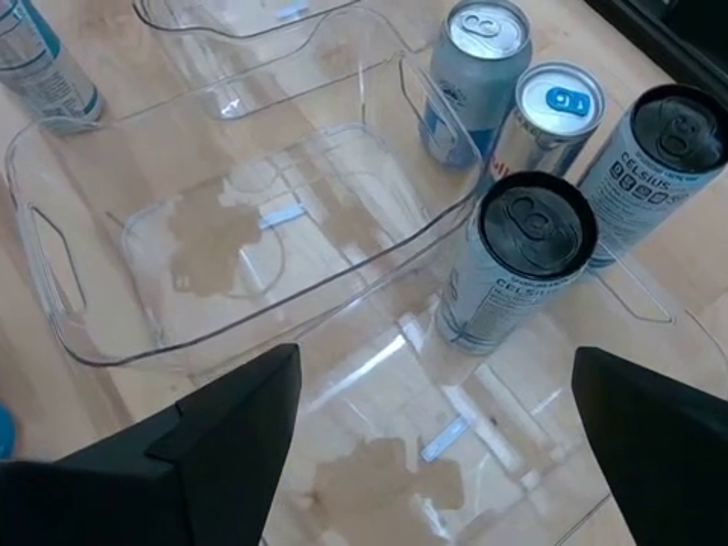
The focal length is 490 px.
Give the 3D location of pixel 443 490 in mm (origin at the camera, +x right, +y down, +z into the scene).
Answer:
(53, 145, 322)

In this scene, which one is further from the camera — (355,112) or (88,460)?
(355,112)

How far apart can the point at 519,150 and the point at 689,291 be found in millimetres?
197

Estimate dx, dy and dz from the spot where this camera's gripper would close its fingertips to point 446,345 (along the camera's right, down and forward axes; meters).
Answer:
(0.044, 0.033, 0.249)

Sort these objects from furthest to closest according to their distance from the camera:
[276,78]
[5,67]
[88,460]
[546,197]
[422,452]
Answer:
[276,78], [5,67], [422,452], [546,197], [88,460]

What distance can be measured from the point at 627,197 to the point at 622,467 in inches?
8.40

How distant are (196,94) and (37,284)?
20.3 cm

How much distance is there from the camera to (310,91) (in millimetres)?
442

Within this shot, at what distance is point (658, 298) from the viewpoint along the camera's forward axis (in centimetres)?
36.4

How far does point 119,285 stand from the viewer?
0.382m

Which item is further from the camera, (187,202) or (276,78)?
(276,78)

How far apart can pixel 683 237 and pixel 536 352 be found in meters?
0.161

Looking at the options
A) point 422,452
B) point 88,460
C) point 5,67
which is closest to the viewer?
point 88,460

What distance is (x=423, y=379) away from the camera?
349 millimetres

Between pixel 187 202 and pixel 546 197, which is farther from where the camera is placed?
pixel 187 202

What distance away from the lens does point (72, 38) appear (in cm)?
47.2

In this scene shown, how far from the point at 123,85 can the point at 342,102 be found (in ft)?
0.645

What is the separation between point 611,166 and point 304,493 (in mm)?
275

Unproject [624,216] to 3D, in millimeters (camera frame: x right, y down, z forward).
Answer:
(149, -33, 273)

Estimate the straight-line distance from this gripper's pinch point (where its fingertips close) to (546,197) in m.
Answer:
0.144

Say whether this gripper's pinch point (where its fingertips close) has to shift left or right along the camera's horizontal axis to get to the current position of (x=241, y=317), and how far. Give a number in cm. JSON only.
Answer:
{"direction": "left", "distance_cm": 10.7}

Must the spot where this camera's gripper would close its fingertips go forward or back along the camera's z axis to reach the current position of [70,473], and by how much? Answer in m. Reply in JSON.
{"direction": "back", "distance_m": 0.066}

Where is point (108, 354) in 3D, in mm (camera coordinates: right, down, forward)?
(-184, 59, 363)

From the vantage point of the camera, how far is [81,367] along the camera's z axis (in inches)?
14.19

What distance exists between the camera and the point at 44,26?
0.359 m

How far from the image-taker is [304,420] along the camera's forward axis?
342 mm

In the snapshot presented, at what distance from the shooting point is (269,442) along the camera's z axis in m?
0.087
